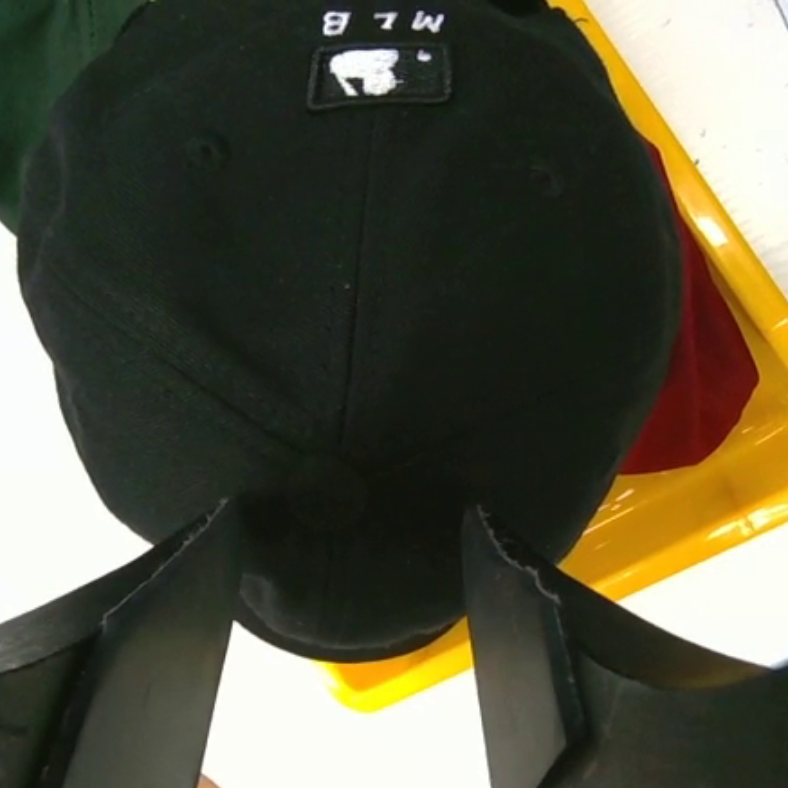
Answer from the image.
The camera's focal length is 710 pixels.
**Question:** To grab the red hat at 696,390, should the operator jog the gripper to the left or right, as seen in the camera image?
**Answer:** right

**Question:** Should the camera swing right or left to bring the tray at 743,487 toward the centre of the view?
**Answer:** right

